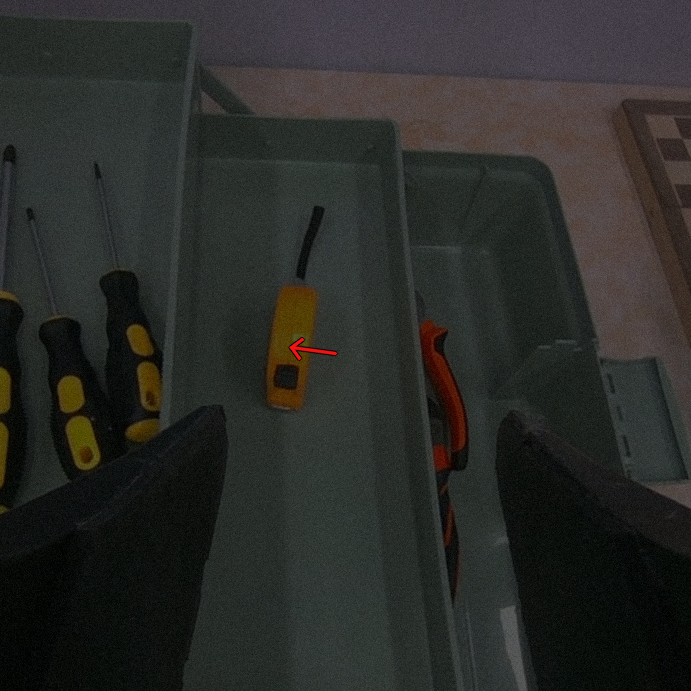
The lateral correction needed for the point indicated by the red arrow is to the left.
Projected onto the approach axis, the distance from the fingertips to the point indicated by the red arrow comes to 12.3 centimeters.
